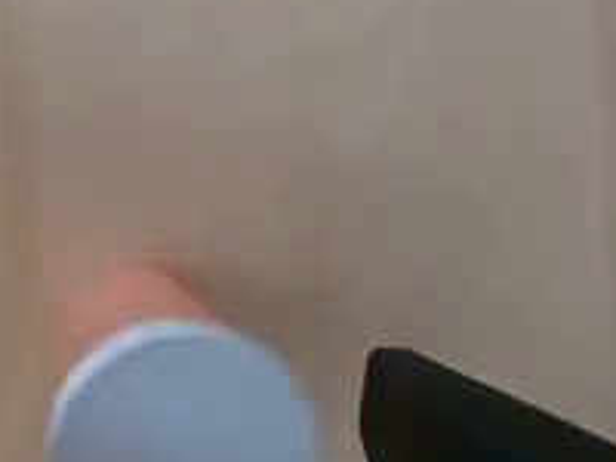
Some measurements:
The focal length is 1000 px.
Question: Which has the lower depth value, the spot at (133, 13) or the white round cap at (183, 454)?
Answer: the white round cap at (183, 454)

